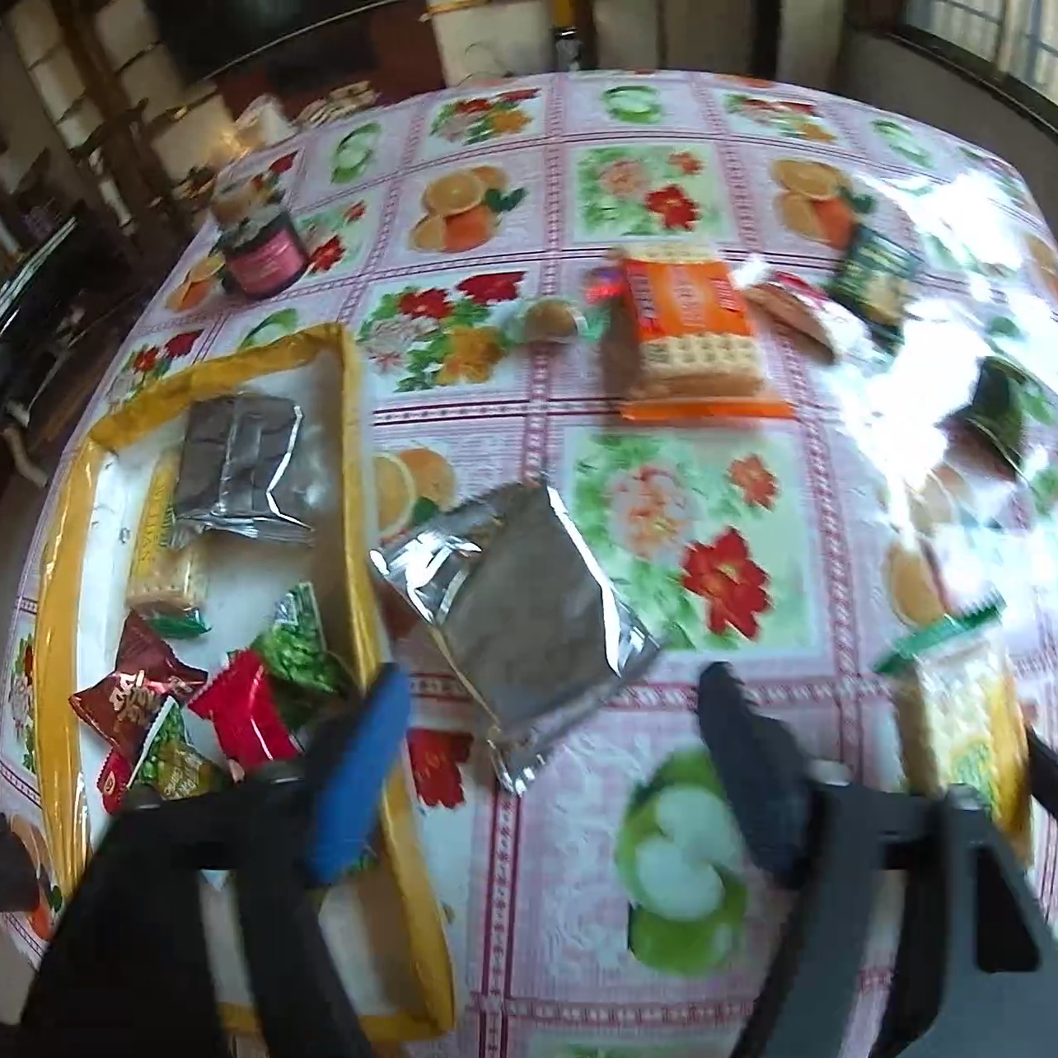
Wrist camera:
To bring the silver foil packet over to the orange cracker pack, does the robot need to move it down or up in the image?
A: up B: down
A
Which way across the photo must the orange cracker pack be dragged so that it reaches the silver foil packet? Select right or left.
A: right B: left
B
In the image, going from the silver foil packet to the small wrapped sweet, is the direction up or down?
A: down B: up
B
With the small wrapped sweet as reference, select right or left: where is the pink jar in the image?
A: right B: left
B
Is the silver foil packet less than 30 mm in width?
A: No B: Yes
A
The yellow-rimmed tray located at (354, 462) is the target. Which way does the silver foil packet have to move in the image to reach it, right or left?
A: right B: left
B
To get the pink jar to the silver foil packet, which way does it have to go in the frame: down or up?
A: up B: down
B
